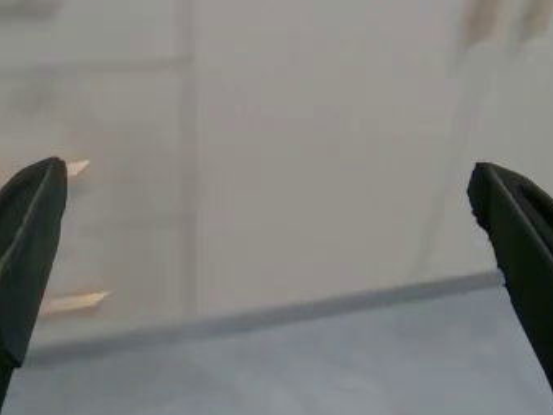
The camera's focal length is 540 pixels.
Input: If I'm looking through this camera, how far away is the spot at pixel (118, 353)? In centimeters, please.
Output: 94.1 cm.
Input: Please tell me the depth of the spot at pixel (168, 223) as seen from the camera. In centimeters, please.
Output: 76.1 cm.
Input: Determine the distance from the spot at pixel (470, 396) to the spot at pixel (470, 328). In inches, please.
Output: 5.9 in.
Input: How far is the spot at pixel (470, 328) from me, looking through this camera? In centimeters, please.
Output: 106.9 cm.
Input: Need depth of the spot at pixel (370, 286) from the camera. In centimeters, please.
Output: 102.6 cm.
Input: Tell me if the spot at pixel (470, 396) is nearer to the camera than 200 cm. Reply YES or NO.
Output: YES.
